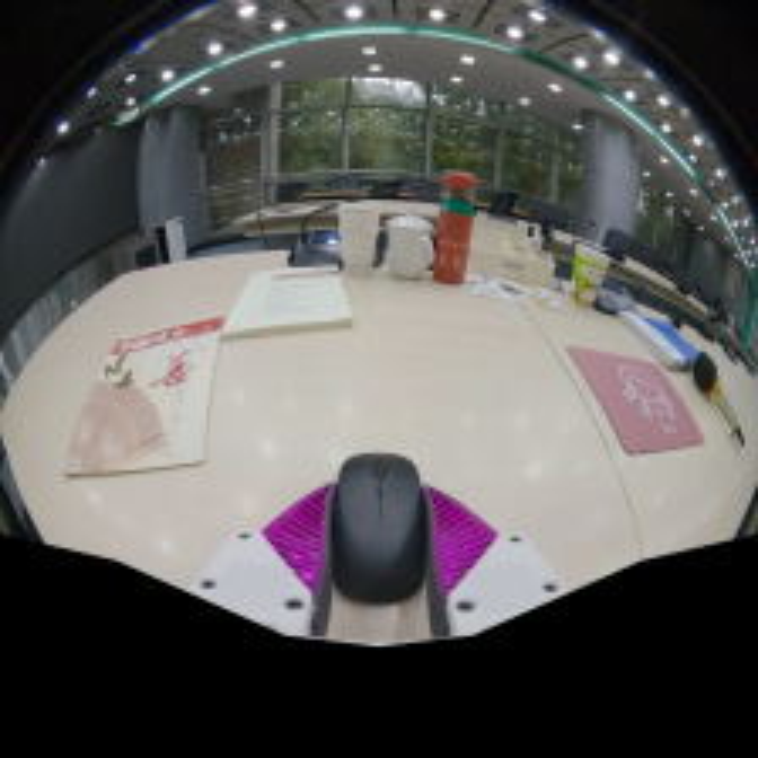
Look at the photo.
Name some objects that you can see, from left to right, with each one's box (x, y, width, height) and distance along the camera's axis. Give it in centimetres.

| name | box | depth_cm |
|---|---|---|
| white notebook | [223, 267, 129, 71] | 44.0 |
| white cup | [338, 203, 41, 74] | 47.7 |
| white lidded mug | [386, 217, 47, 64] | 50.6 |
| red thermos bottle | [433, 169, 44, 115] | 43.7 |
| green snack cup | [572, 244, 37, 64] | 45.7 |

